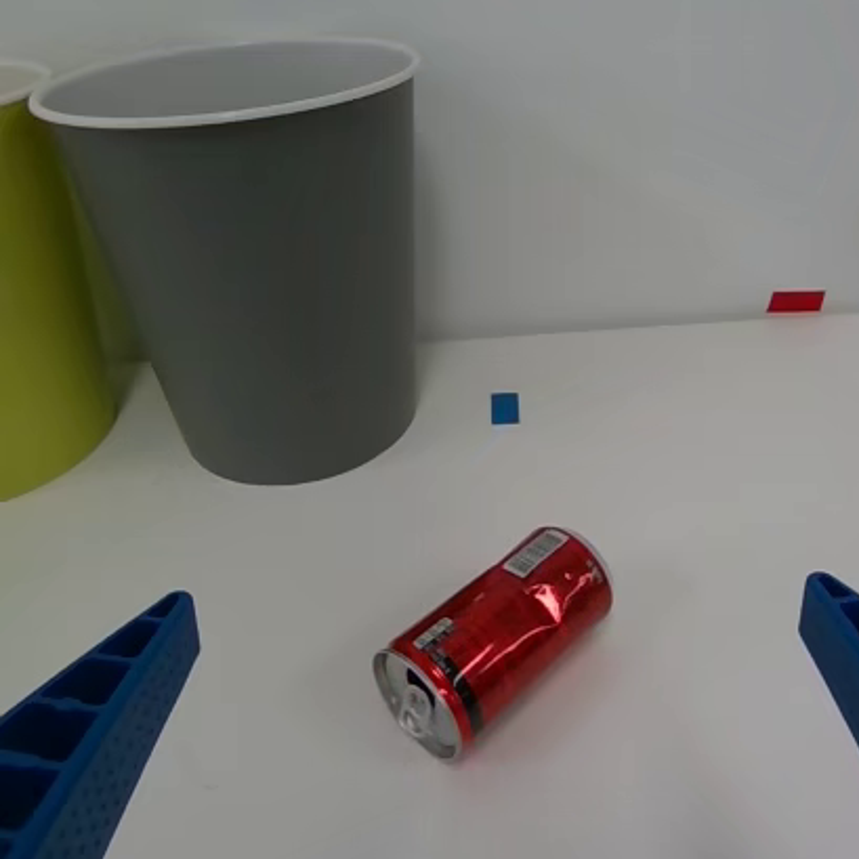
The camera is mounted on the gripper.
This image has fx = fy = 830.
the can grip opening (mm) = 49
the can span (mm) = 113
